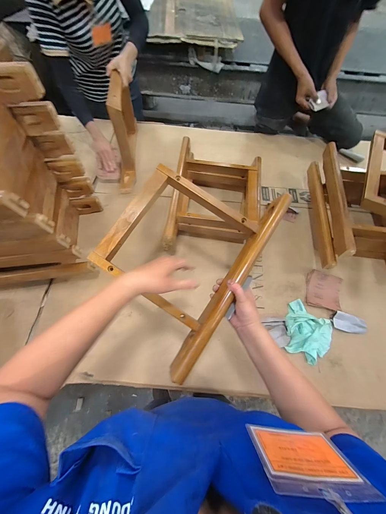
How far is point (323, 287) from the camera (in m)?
0.778
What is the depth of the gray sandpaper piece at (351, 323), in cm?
74.7
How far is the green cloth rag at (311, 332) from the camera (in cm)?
72.5
